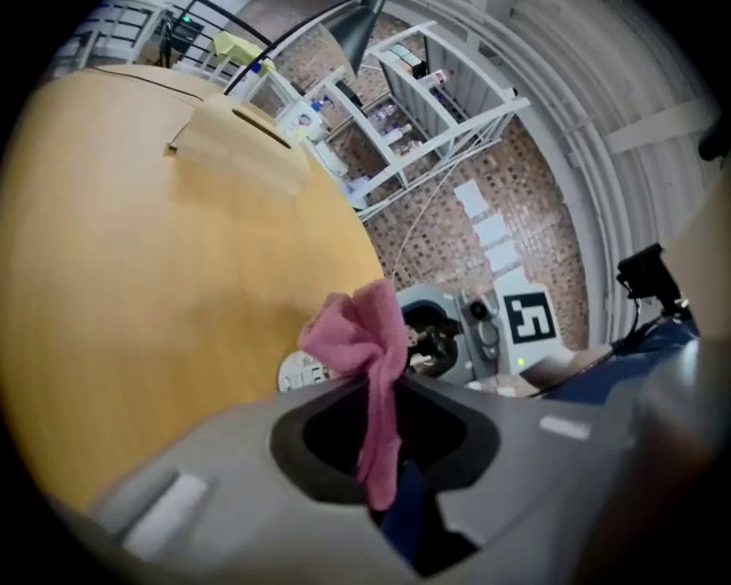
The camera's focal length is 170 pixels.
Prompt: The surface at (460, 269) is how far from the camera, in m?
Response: 1.377 meters

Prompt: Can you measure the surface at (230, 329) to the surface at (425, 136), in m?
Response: 1.715 meters

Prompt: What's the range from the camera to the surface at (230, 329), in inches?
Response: 5.9 inches

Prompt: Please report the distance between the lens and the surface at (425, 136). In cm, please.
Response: 110.4 centimeters

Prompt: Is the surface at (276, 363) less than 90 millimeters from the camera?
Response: No

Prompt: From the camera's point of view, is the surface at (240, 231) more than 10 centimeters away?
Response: Yes

